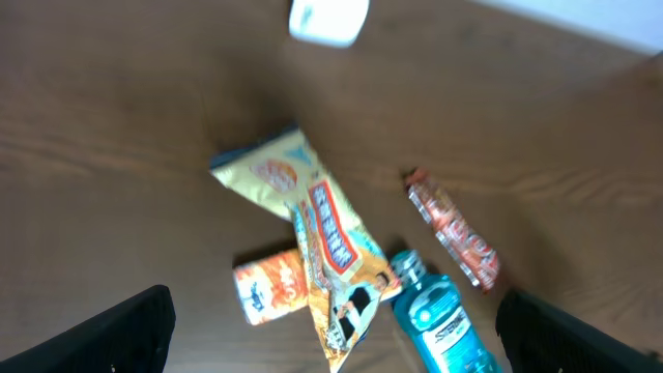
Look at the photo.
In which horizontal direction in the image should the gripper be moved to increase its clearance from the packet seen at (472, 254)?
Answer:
Left
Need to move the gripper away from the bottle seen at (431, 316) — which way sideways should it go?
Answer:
Left
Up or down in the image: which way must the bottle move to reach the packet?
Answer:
Up
